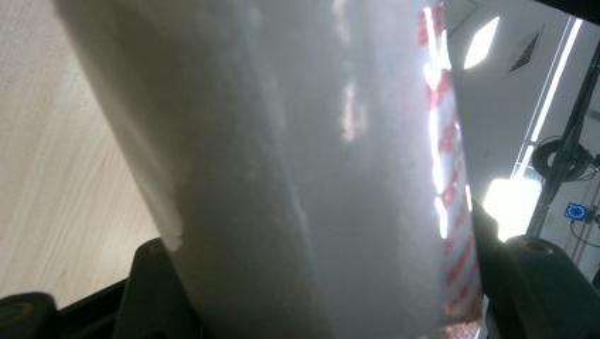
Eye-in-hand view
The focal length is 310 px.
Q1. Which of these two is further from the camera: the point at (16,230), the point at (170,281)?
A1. point at (16,230)

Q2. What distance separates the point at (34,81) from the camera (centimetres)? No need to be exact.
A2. 17

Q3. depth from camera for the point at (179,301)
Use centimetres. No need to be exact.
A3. 6

